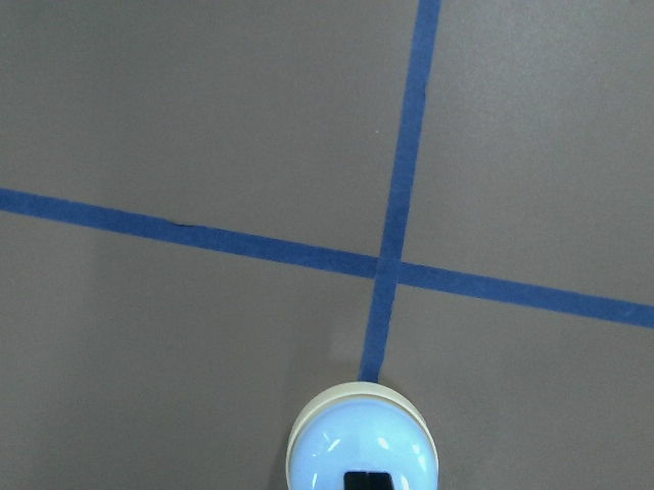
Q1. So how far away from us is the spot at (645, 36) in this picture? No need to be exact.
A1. about 21 cm

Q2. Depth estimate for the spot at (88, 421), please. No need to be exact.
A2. about 21 cm

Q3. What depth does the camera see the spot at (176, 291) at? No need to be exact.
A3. about 21 cm

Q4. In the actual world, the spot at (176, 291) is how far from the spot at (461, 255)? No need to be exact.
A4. about 13 cm

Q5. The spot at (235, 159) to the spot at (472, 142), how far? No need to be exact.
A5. about 11 cm

